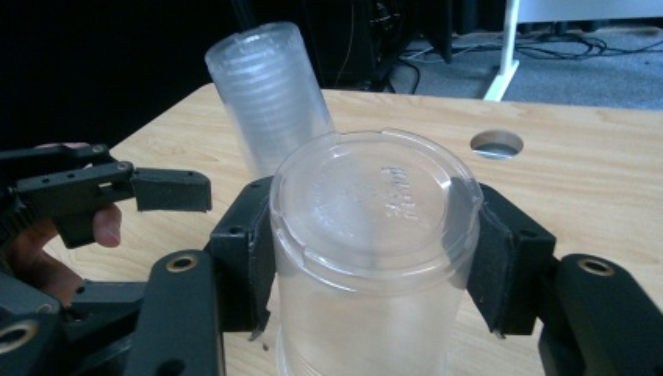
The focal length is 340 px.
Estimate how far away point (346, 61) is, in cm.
159.4
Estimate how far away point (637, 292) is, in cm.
6.0
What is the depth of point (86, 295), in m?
0.128
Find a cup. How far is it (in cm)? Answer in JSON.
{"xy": [376, 198], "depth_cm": 8.9}
